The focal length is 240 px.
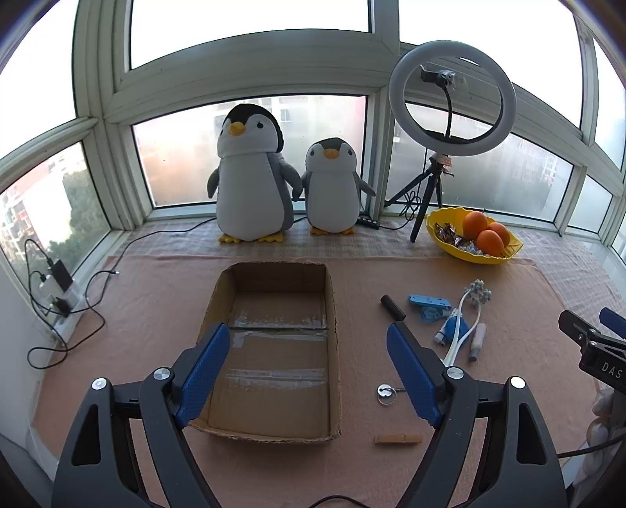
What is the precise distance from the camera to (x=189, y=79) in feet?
1.196

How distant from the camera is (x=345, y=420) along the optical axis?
0.252 meters

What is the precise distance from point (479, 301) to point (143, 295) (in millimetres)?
663

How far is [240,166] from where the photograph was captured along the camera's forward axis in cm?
44.6

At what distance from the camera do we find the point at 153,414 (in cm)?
5.3

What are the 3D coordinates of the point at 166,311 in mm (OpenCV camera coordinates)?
(-261, 94, 382)

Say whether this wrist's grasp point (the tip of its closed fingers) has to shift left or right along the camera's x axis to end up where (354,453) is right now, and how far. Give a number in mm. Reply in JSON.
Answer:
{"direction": "right", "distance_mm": 56}

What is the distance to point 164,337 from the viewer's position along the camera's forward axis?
0.340 metres

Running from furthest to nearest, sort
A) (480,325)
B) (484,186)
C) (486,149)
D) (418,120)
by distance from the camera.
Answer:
(484,186)
(418,120)
(486,149)
(480,325)

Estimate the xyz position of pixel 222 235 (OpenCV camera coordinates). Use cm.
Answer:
(-20.4, -6.0, 54.9)

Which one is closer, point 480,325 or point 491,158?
point 480,325

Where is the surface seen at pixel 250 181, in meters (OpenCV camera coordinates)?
(-0.118, -0.161, 0.463)

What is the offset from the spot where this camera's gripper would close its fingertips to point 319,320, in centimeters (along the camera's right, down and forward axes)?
(1.8, 5.8, 23.6)

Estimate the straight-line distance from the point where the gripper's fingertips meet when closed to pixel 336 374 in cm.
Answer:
16.0

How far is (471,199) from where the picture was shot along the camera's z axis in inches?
24.05

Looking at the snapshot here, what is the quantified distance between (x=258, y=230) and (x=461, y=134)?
59.0 cm

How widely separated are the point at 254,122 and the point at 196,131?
0.716 ft

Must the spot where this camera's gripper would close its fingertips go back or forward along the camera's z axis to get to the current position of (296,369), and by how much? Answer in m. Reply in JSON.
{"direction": "forward", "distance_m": 0.176}

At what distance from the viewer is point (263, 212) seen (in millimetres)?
502

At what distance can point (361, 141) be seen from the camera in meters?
0.529

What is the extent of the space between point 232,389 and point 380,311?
262 mm

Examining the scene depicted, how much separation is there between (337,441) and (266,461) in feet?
0.293

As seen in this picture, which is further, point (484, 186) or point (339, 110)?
point (484, 186)

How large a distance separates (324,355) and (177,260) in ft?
1.273

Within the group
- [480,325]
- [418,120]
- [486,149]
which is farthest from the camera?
[418,120]

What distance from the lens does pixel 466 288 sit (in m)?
0.386

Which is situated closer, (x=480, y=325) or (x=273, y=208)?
(x=480, y=325)
